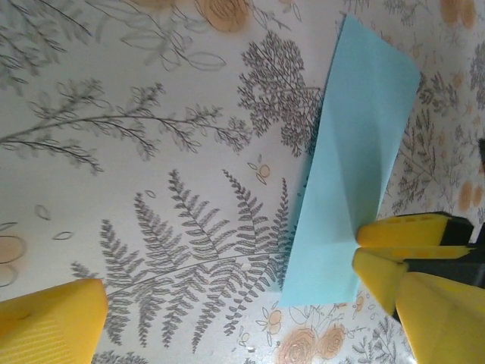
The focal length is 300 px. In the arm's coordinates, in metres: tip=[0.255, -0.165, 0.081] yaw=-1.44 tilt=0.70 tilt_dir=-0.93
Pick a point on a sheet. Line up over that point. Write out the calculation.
Sheet: at (356, 144)
Spot straight below the gripper: (170, 238)
Error right in the image ≈ 0.142 m
Error up in the image ≈ 0.045 m
Image right, in the arm's axes = (cos(yaw), sin(yaw)) = (cos(-1.44), sin(-1.44)) = (0.130, -0.991)
Image up, in the arm's axes = (-sin(yaw), cos(yaw)) = (0.991, 0.130)
Move = error right × image right + error up × image up = 0.142 × (0.130, -0.991) + 0.045 × (0.991, 0.130) = (0.063, -0.135) m
New position = tip + move = (0.255, -0.165) + (0.063, -0.135) = (0.318, -0.300) m
Distance to move = √(0.063² + (-0.135)²) = 0.149 m
Lined up to begin with (within 0.02 m)? 0.149 ≥ 0.02, so no
